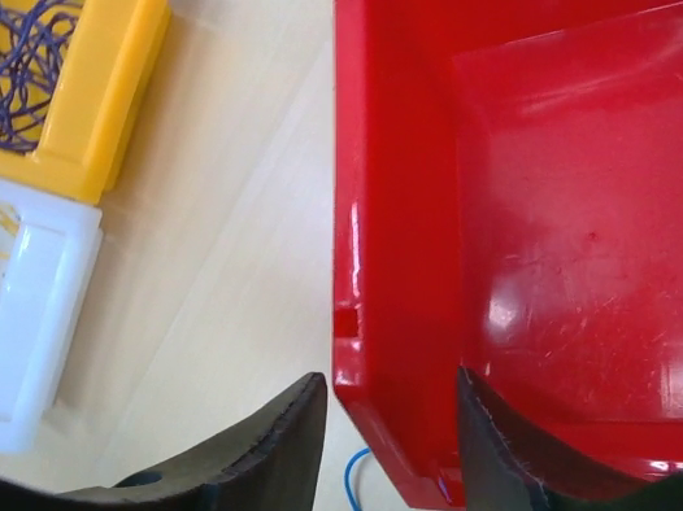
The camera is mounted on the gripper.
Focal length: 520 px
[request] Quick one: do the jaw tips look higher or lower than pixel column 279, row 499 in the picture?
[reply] higher
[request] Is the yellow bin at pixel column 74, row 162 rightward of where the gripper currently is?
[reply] no
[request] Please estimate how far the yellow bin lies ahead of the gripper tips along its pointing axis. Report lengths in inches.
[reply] 4.6
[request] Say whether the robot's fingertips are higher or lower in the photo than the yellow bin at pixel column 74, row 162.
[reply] lower
